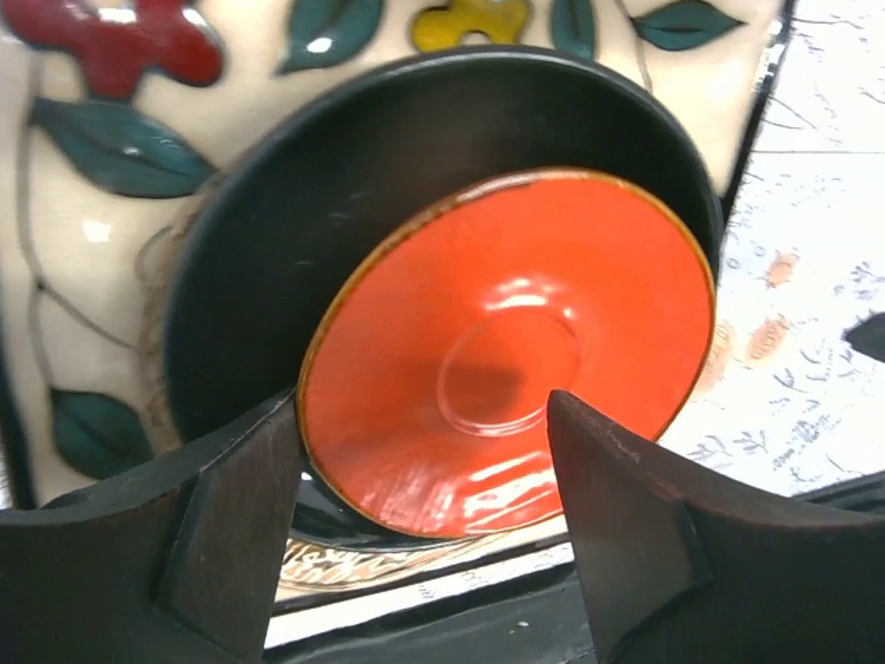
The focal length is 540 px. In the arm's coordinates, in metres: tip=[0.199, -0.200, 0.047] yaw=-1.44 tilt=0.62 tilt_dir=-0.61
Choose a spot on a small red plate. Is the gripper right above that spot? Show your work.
Small red plate: at (506, 346)
Going straight down, the gripper lands at: (426, 402)
Error right in the image ≈ 0.019 m
Error up in the image ≈ 0.017 m
Image right, in the arm's axes = (cos(yaw), sin(yaw)) = (cos(-1.44), sin(-1.44)) = (0.130, -0.991)
Image up, in the arm's axes = (-sin(yaw), cos(yaw)) = (0.991, 0.130)
Move = error right · image right + error up · image up = 0.019 · (0.130, -0.991) + 0.017 · (0.991, 0.130) = (0.019, -0.017) m
Goal = tip + move = (0.199, -0.200) + (0.019, -0.017) = (0.218, -0.217) m
Length of the move = √(0.019² + (-0.017)²) = 0.025 m
Lined up (within 0.02 m)? 0.025 ≥ 0.02, so no
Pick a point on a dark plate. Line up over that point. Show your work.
Dark plate: at (346, 181)
Going straight down, the gripper lands at: (426, 402)
Error right in the image ≈ -0.018 m
Error up in the image ≈ 0.060 m
Image right, in the arm's axes = (cos(yaw), sin(yaw)) = (cos(-1.44), sin(-1.44)) = (0.130, -0.991)
Image up, in the arm's axes = (-sin(yaw), cos(yaw)) = (0.991, 0.130)
Move = error right · image right + error up · image up = -0.018 · (0.130, -0.991) + 0.060 · (0.991, 0.130) = (0.057, 0.026) m
Goal = tip + move = (0.199, -0.200) + (0.057, 0.026) = (0.256, -0.174) m
Length of the move = √(0.057² + 0.026²) = 0.063 m
Already lined up (within 0.02 m)? 0.063 ≥ 0.02, so no
